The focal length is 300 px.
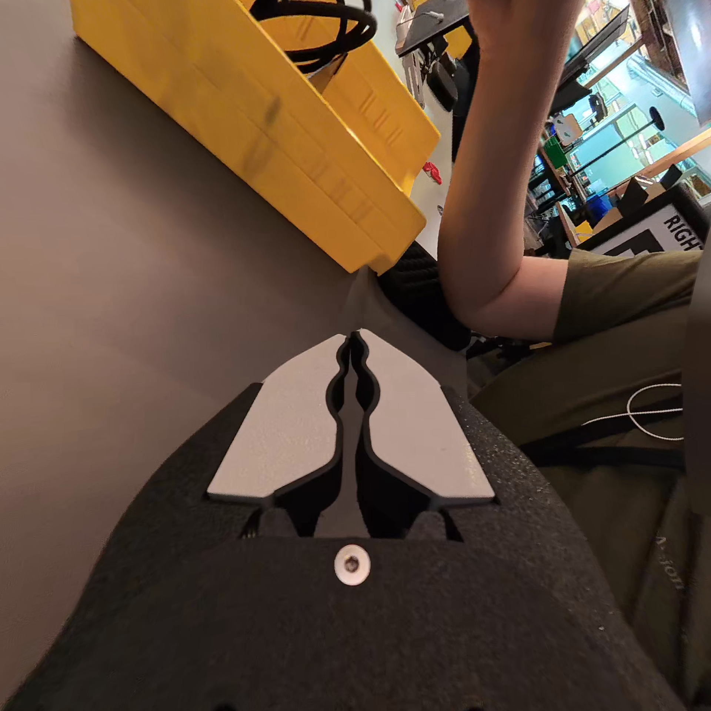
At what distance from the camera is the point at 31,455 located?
12.9cm

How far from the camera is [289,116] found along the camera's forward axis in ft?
0.697

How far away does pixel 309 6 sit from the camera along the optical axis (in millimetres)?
220

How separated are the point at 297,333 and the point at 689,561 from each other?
1.124 feet

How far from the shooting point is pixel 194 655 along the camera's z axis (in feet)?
0.131

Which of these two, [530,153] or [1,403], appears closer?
[1,403]

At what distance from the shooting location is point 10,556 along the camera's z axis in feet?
0.383

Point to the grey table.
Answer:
[134, 307]

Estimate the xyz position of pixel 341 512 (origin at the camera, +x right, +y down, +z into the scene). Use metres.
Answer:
(-0.010, 0.113, 0.215)

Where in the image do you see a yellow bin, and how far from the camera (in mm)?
(269,127), 222 mm

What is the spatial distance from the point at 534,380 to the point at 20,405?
45.3 cm

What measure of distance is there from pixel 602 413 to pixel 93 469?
419 millimetres

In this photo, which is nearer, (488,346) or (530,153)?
(530,153)

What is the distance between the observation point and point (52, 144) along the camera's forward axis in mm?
178

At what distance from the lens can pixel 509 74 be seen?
0.203 meters

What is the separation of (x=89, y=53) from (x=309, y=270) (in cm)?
21.2

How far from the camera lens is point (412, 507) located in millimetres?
67

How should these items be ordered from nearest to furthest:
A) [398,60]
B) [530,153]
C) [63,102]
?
[63,102]
[530,153]
[398,60]

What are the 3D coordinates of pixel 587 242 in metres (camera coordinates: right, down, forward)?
(0.522, -0.254, 0.672)
